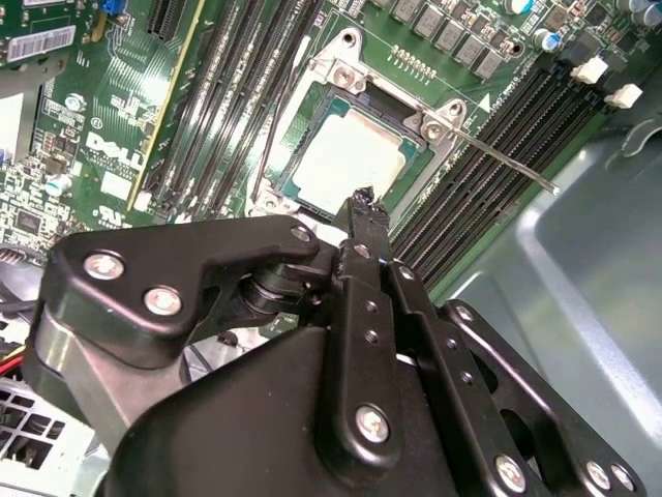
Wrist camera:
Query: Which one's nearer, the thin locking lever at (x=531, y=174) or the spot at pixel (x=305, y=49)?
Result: spot at pixel (x=305, y=49)
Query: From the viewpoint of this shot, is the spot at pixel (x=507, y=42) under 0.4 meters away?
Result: yes
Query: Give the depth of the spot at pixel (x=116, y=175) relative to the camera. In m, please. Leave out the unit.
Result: 0.201
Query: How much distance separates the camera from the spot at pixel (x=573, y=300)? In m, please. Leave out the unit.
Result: 0.166
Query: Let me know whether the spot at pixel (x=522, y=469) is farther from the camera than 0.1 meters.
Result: no
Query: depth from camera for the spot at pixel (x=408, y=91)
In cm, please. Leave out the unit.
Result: 17.8
